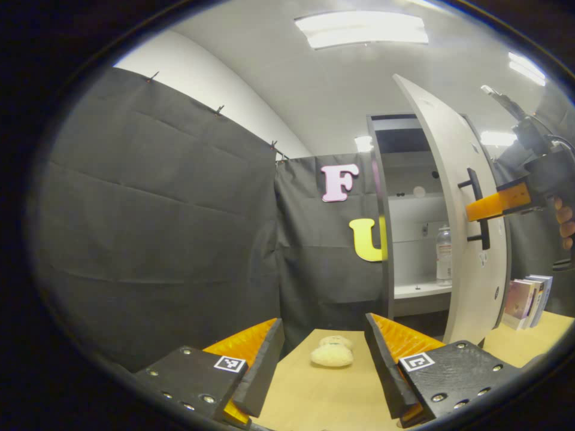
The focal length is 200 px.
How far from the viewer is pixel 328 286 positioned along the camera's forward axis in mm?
1047

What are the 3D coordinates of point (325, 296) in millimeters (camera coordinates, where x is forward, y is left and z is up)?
(1033, -213, -553)

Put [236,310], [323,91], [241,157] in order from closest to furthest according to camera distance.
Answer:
1. [236,310]
2. [241,157]
3. [323,91]

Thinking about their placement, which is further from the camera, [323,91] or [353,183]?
[323,91]

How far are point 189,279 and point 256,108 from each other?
2.23 m

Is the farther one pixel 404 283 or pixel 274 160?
pixel 274 160

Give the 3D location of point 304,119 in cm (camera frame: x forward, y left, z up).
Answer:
(262.8, -21.2, 169.9)

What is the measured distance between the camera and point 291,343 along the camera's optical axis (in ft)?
3.27

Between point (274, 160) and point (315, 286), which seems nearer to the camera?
point (315, 286)

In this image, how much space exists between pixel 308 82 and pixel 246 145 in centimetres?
151.7

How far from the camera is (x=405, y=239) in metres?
0.66

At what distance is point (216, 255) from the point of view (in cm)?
87.1

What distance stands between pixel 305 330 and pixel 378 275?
0.61 meters

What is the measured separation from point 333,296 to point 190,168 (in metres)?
1.11

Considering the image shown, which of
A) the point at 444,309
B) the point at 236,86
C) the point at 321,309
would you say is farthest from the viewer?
the point at 236,86

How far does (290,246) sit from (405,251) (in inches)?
28.78

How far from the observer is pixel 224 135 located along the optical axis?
1.06 metres

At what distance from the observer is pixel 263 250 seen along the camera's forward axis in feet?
3.78

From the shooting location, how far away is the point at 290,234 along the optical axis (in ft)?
4.11

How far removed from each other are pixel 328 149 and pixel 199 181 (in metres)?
3.19

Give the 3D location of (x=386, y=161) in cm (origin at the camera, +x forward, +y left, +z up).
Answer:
(76.8, -44.8, 29.1)

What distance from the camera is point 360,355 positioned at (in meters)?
0.51

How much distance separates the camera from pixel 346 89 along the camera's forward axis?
73.51 inches
